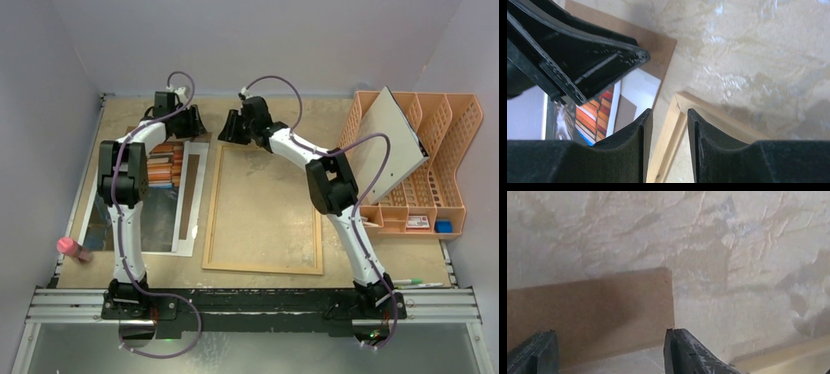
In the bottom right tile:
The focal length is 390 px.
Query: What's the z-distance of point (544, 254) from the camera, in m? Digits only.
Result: 0.148
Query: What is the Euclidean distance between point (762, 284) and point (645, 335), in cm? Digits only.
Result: 6.8
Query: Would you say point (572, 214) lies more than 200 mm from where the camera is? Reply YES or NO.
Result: NO
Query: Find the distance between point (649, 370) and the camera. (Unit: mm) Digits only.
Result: 173
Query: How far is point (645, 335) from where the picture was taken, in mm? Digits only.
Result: 171
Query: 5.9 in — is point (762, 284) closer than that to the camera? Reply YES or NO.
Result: NO
